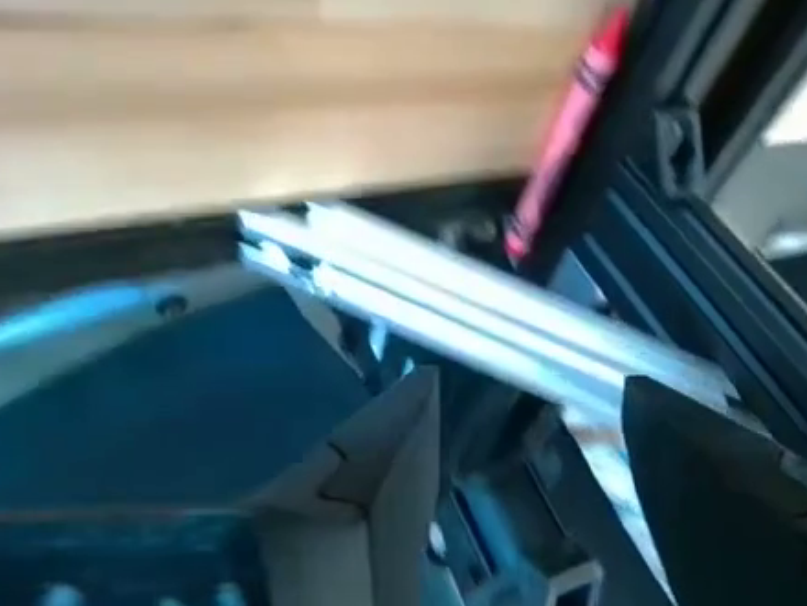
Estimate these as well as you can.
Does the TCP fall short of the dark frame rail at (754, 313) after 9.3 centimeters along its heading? No
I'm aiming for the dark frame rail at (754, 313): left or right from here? right
